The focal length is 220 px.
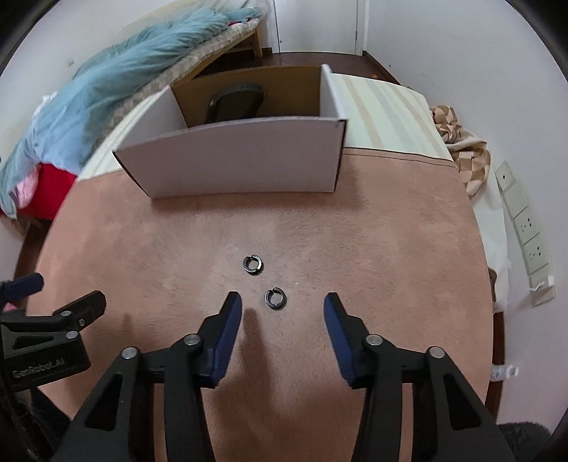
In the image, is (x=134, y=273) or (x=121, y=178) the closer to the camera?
(x=134, y=273)

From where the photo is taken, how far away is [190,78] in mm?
642

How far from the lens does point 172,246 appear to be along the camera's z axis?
0.163 meters

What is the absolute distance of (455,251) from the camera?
0.141 metres

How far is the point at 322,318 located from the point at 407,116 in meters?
0.284

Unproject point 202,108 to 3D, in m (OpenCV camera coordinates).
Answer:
(-0.095, -0.158, 0.211)

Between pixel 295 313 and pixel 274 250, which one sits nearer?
pixel 295 313

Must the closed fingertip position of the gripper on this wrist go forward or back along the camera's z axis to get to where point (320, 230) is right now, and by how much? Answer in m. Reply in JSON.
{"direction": "forward", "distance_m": 0.030}

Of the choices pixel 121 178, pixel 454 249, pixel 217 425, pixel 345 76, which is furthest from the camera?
pixel 345 76

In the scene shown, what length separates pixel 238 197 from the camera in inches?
7.06

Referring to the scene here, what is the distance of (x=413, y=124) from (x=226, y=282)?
0.290 meters

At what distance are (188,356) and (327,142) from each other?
13.7 centimetres

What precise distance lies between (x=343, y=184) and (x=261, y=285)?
0.107 metres

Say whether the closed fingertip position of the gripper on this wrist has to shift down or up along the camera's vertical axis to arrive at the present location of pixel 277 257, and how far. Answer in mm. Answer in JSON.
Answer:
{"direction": "up", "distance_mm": 26}

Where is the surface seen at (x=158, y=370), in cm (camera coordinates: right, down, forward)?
(-4.6, 4.7, 6.1)

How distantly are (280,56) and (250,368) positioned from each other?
7.763 feet

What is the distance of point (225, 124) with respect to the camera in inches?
4.65

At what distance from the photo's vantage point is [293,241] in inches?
6.18

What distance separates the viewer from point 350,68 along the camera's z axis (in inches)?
52.12

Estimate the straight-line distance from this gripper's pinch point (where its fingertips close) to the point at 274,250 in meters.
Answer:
0.040

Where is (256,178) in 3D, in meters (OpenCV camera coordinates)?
(-0.020, -0.049, 0.164)

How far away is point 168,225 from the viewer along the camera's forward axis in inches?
6.82

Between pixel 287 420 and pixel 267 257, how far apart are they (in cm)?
11.2

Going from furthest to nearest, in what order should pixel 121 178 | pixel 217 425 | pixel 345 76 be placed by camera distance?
pixel 345 76 → pixel 121 178 → pixel 217 425

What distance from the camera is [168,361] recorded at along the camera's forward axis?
0.061 metres

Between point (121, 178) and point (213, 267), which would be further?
point (121, 178)

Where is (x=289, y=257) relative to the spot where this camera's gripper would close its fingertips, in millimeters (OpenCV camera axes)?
(4, -26, 22)
